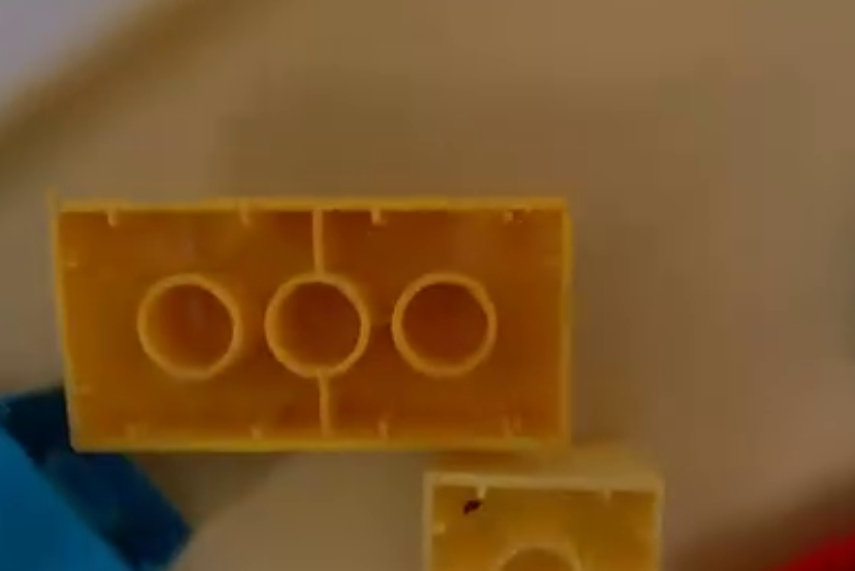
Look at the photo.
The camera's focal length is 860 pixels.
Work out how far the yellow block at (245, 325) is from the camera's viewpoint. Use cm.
Depth: 11.3 cm.
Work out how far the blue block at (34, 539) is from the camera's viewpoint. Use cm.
Depth: 10.9 cm.
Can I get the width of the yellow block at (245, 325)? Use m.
Best guess: 0.032 m.
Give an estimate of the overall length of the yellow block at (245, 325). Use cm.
It's 6.7 cm long.
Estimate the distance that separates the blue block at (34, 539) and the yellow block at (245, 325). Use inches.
It comes to 1.5 in.
